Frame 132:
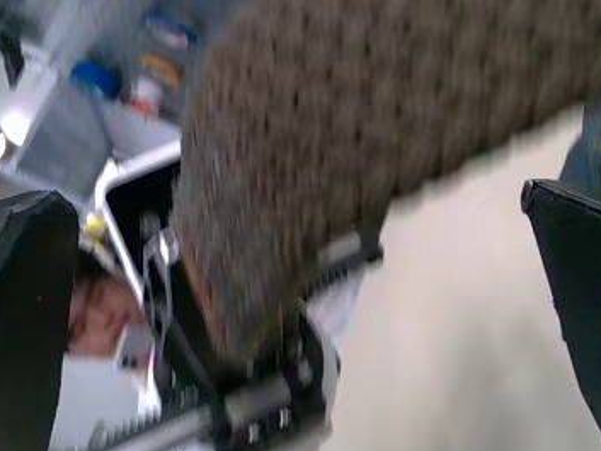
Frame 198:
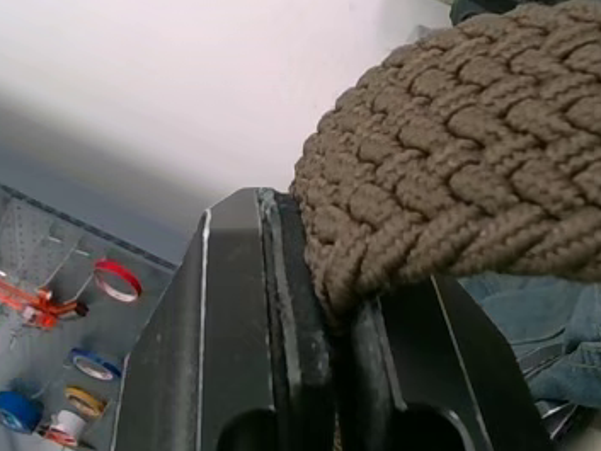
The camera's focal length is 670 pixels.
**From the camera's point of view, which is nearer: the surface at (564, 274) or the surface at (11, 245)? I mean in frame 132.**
surface at (11, 245)

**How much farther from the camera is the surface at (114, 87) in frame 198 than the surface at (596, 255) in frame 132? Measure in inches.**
33.4

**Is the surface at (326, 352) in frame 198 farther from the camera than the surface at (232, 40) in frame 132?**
no

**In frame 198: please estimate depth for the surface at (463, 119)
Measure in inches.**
2.7

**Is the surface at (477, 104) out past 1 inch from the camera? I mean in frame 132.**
yes

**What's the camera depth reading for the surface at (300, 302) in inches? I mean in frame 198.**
2.6

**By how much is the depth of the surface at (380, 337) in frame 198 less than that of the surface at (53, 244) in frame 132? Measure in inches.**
0.8

